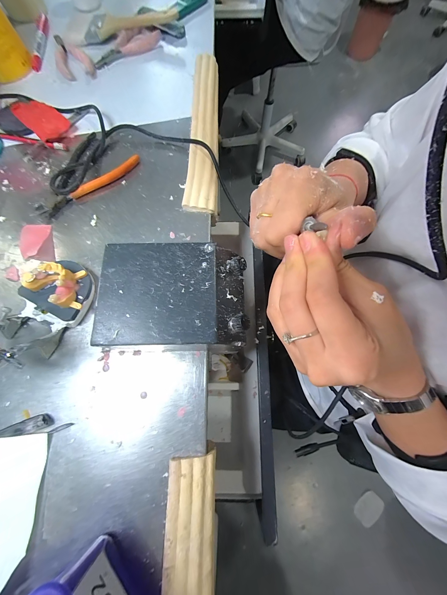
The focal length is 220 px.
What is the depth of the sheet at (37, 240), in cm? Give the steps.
Opposite edges: (34, 224), (34, 258)
True size across the line of sight: about 4.1 cm
Size in the image = 258 - 224 = 34 px
Distance from the camera = focal length * true size / size in the image = 220 * 4.1 / 34 = 26.5 cm
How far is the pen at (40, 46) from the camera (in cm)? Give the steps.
Opposite edges: (45, 14), (36, 72)
True size across the line of sight: about 10.4 cm
Size in the image = sqrt((45 - 36)^2 + (72 - 14)^2) = 59 px
Distance from the camera = focal length * true size / size in the image = 220 * 10.4 / 59 = 38.8 cm
